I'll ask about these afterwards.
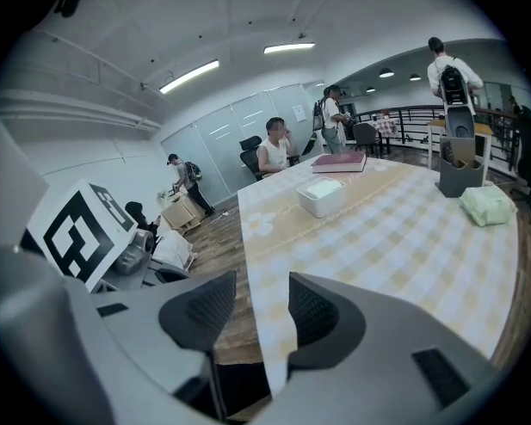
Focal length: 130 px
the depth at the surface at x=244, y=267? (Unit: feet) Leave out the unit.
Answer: 4.3
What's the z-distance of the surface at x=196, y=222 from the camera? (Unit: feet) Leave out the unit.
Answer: 9.1
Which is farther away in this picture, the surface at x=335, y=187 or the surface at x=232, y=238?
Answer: surface at x=232, y=238
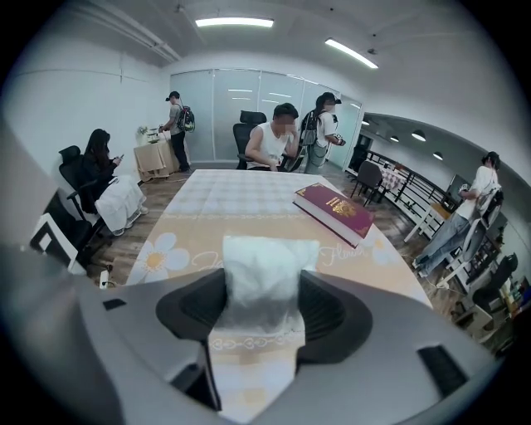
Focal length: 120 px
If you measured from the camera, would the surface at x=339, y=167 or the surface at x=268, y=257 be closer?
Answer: surface at x=268, y=257
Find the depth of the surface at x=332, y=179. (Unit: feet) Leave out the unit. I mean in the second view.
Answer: 9.8
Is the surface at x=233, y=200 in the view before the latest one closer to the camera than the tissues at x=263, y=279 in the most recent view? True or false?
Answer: false
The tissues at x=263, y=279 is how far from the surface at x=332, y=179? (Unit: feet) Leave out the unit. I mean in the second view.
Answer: 11.5
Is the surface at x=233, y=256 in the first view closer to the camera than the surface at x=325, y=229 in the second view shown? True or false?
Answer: false
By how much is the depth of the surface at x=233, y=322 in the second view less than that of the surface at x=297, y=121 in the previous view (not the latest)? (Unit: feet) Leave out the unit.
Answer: 10.5
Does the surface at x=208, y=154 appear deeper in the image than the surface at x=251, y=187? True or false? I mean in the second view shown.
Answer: true
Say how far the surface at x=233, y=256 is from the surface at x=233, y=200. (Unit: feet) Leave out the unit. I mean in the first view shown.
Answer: 7.1
